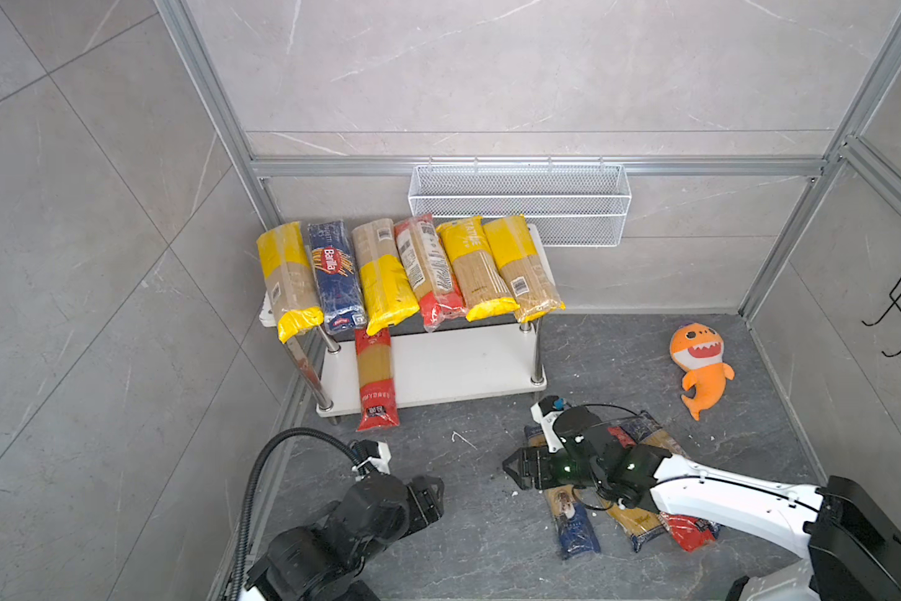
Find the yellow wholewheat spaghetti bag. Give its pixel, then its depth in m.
(478, 273), 0.762 m
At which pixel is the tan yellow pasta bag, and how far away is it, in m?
(389, 295), 0.729 m
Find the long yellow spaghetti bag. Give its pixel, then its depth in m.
(297, 309), 0.698 m
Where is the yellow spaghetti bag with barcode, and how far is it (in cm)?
(531, 288), 73.9 cm
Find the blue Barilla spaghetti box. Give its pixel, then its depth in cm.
(341, 299), 70.9 cm
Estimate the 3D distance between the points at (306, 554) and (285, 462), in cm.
55.8
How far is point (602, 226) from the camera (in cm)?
99.7
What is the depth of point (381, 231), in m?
0.838
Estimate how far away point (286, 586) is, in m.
0.464
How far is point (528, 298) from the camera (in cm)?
72.8
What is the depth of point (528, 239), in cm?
83.8
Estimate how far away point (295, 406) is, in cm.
107.3
